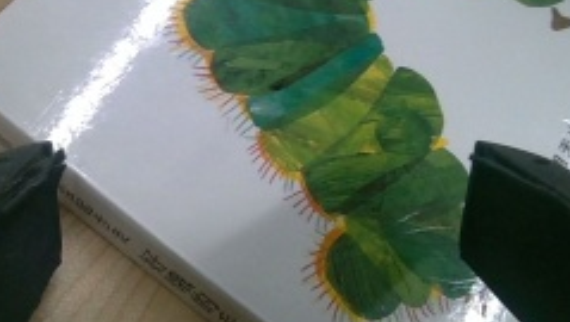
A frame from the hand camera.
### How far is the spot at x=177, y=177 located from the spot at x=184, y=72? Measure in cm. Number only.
2.3

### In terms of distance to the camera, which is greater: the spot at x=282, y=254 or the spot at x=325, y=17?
spot at x=325, y=17

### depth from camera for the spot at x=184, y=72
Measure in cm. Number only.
10.3

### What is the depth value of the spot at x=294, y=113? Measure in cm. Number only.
10.9

